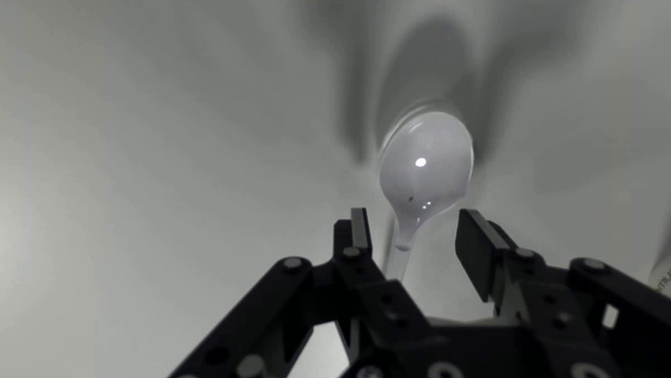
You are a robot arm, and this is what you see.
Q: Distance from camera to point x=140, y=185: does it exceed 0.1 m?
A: Yep.
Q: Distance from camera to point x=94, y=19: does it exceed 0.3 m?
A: Nope.
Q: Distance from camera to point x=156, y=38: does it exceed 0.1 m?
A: Yep.
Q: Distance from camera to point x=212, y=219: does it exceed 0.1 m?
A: Yep.
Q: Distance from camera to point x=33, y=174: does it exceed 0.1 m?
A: Yep.
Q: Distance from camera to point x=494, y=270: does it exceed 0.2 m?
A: Nope.
